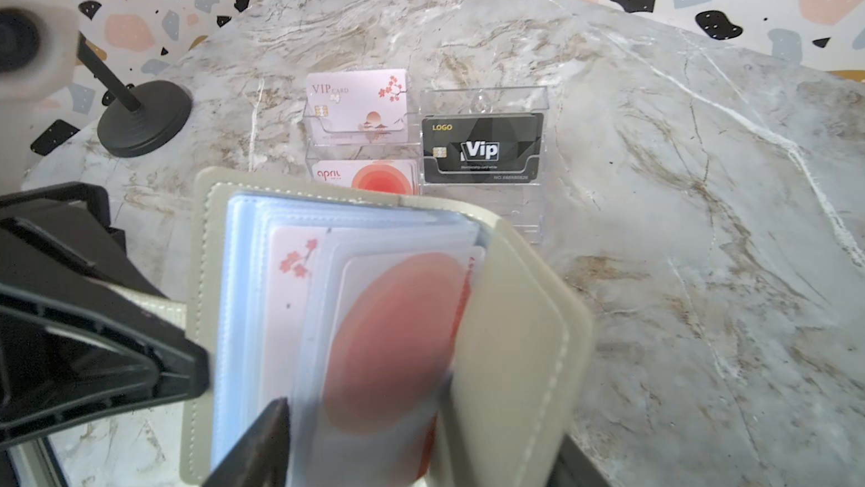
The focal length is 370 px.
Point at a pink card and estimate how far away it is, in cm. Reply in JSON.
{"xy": [359, 106], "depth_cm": 31.7}
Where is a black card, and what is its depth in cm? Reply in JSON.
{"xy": [480, 151], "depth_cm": 30.5}
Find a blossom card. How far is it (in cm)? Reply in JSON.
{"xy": [285, 279], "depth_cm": 9.9}
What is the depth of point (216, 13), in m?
0.628
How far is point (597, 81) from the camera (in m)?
0.420
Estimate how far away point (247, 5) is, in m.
0.662
